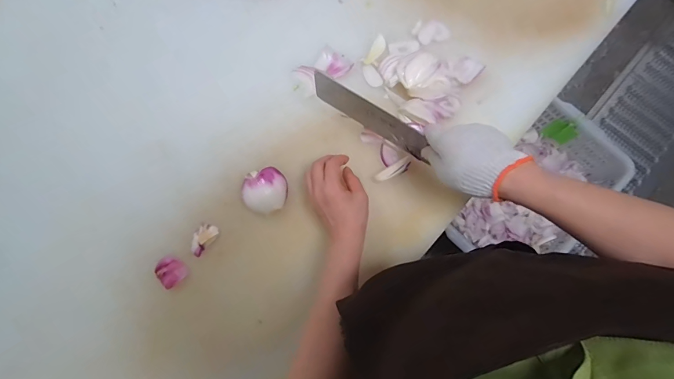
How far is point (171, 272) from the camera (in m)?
0.526
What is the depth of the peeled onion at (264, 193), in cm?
52.7
